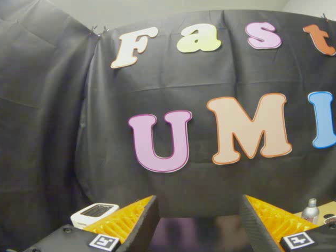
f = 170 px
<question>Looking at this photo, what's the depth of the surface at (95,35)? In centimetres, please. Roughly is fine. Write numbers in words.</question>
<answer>One hundred centimetres.</answer>
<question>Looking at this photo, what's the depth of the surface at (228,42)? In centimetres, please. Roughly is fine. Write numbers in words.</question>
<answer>Seventy-one centimetres.</answer>
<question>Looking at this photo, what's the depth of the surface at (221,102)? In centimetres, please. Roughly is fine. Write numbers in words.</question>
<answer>Sixty-eight centimetres.</answer>
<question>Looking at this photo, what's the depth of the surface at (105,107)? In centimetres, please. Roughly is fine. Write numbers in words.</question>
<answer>Eighty-five centimetres.</answer>
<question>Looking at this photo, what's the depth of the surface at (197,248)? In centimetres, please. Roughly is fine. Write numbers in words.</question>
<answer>Thirty-eight centimetres.</answer>
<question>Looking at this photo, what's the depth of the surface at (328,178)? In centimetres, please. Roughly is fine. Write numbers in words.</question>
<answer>Fifty-one centimetres.</answer>
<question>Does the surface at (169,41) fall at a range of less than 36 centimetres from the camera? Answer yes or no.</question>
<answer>No.</answer>
